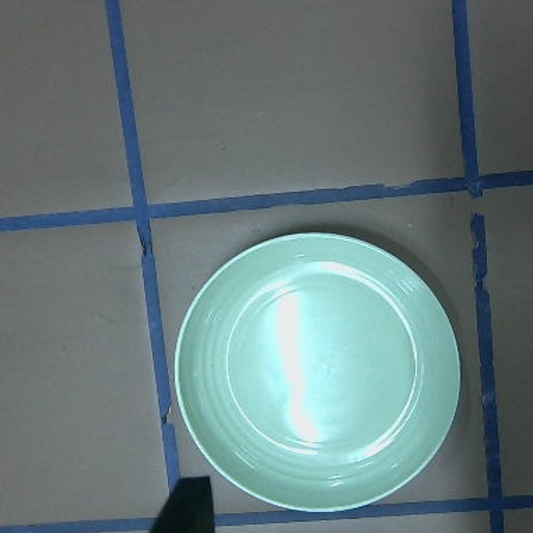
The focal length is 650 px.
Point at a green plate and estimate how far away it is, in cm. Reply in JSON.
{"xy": [319, 370], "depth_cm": 48.1}
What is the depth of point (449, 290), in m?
0.473
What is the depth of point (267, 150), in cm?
46.7
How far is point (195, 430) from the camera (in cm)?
47.4
